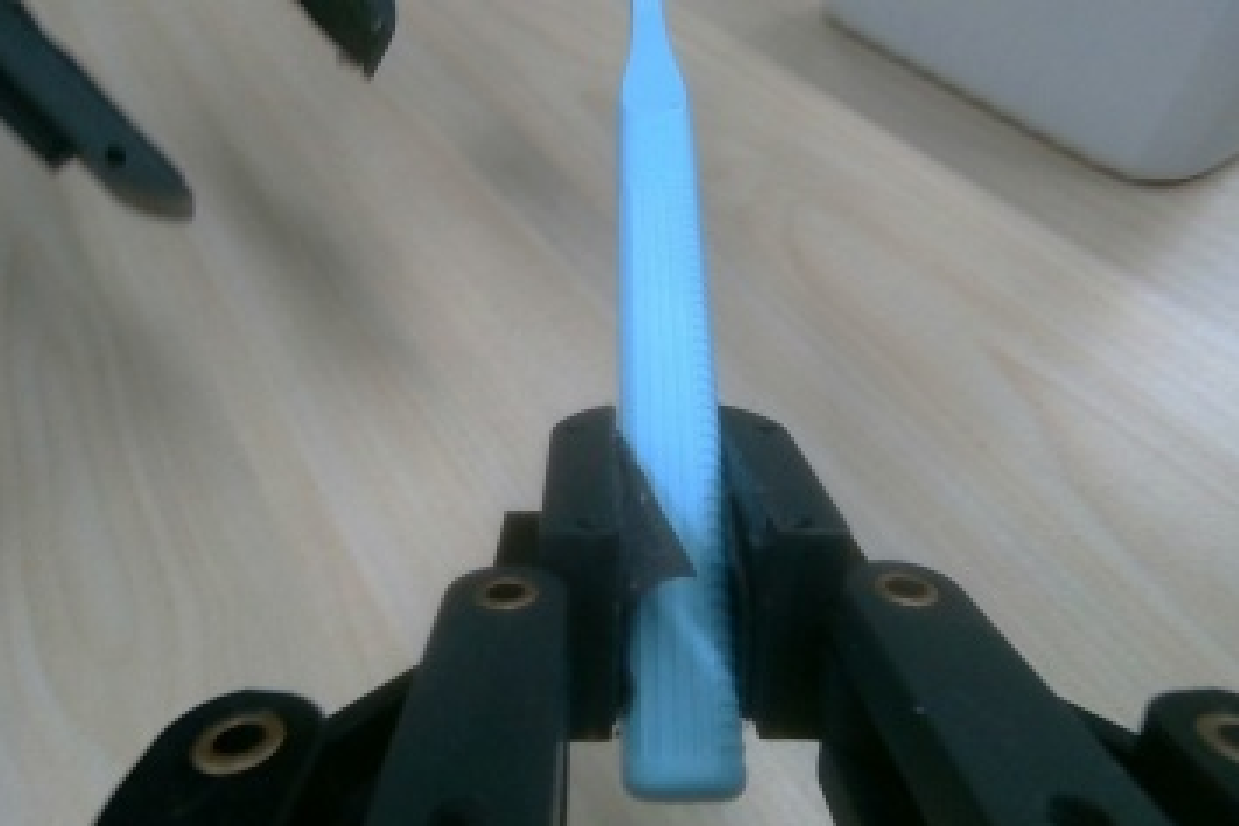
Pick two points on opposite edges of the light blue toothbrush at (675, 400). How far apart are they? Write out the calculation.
Real size ~ 1.1 cm
Edge pixels: (620, 401), (715, 400)
Size in the image = sqrt((715 - 620)**2 + (401 - 400)**2) = 95 px
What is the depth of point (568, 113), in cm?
25.2
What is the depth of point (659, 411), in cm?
9.1
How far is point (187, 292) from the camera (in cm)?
21.2
